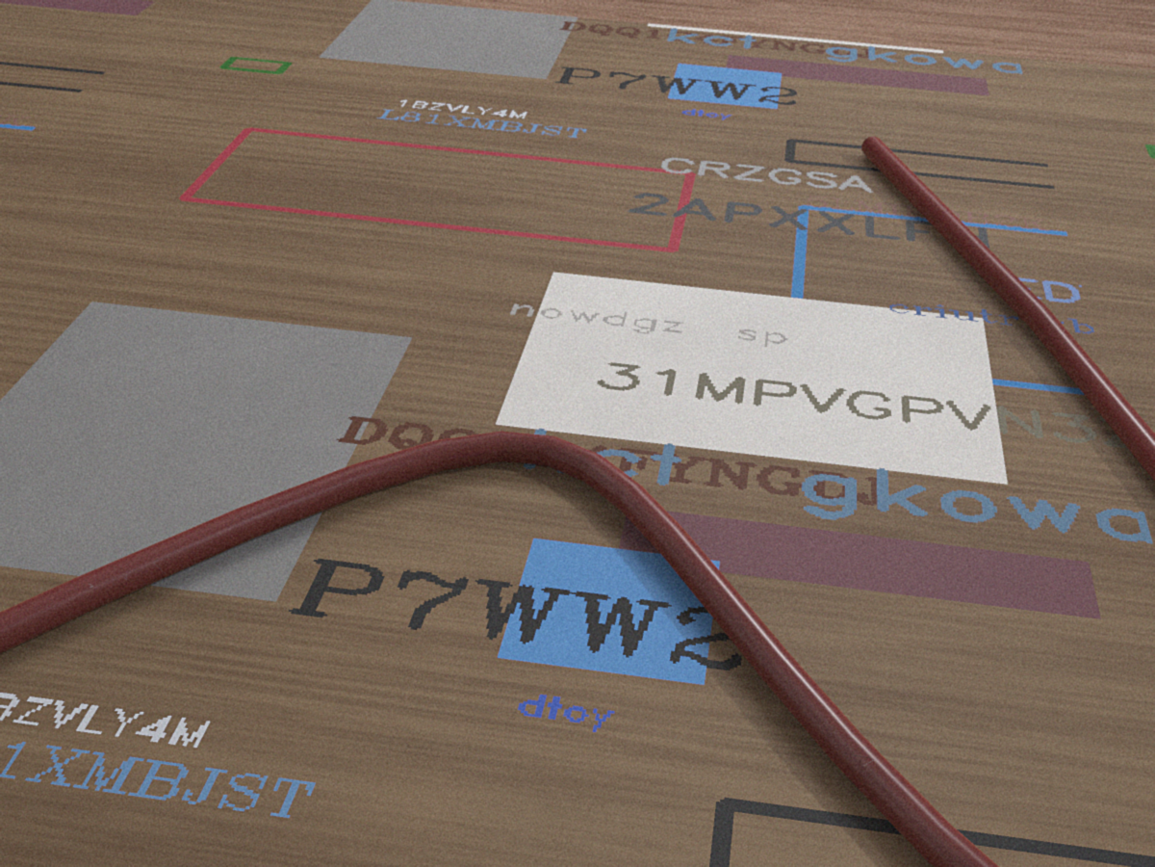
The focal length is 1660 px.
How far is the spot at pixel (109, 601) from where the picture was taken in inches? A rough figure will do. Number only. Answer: 12
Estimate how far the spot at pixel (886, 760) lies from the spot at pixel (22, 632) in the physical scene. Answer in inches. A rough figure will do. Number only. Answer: 6
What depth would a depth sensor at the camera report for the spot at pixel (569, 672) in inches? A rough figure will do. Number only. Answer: 12
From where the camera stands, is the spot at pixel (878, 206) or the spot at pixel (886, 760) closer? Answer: spot at pixel (886, 760)
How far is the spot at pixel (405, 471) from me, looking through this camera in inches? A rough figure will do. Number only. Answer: 13
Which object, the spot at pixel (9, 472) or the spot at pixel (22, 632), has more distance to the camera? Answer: spot at pixel (9, 472)
